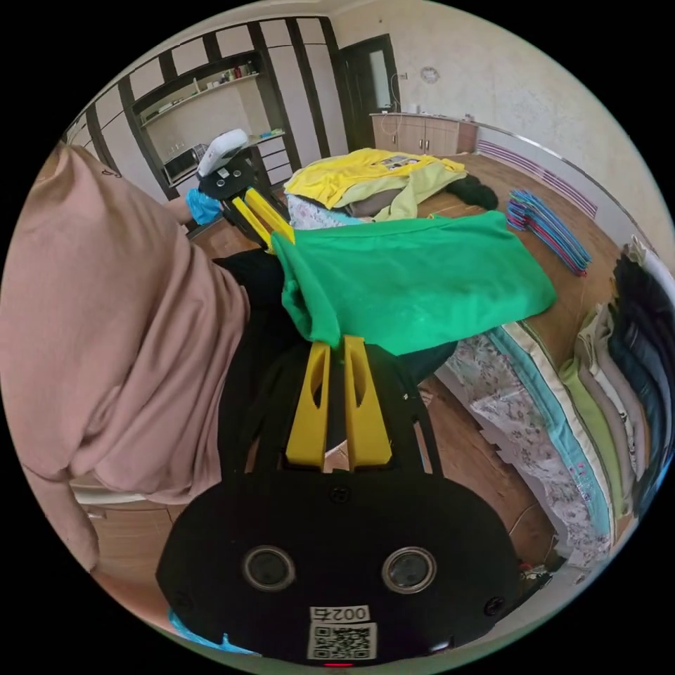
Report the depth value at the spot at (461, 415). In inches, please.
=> 31.3 inches
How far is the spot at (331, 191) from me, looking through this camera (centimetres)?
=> 62.1 centimetres
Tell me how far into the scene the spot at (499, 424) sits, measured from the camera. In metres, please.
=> 0.460 metres
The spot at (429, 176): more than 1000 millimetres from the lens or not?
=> No
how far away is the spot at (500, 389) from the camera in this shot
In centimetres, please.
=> 39.2 centimetres
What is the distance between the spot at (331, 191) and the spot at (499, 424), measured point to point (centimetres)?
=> 98.4 centimetres
